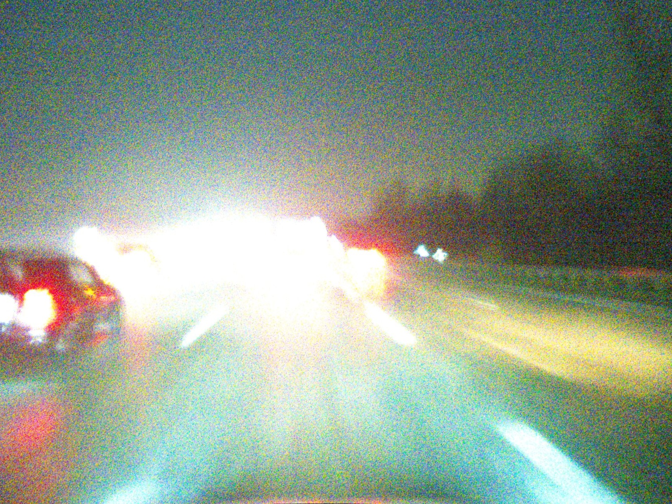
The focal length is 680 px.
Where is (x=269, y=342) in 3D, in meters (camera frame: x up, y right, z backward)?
(-1.43, -1.11, -11.14)

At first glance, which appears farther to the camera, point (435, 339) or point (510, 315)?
point (510, 315)

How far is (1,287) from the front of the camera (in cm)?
694

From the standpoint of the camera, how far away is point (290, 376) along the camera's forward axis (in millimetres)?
8210

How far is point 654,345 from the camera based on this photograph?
36.5ft

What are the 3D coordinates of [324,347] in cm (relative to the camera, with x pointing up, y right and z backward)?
(-139, -18, -1042)

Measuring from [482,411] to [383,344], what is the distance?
4429 millimetres

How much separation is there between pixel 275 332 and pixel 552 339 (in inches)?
192

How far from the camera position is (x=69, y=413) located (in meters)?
6.22

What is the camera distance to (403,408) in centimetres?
659

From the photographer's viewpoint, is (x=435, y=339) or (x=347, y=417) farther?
(x=435, y=339)

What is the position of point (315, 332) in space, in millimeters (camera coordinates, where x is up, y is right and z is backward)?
(-1424, -390, -12612)

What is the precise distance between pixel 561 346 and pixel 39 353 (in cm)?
801

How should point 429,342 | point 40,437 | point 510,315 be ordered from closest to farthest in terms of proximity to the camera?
1. point 40,437
2. point 429,342
3. point 510,315

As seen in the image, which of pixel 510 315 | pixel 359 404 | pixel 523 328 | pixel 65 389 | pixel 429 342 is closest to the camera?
pixel 359 404

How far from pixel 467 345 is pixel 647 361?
8.48 ft

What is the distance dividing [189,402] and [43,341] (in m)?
1.67

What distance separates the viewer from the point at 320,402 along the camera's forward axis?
6827mm

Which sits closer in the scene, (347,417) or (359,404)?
(347,417)

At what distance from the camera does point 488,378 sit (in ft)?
27.4

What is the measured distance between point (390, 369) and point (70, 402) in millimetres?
3956

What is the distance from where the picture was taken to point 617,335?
40.8 ft

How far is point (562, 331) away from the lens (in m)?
12.9
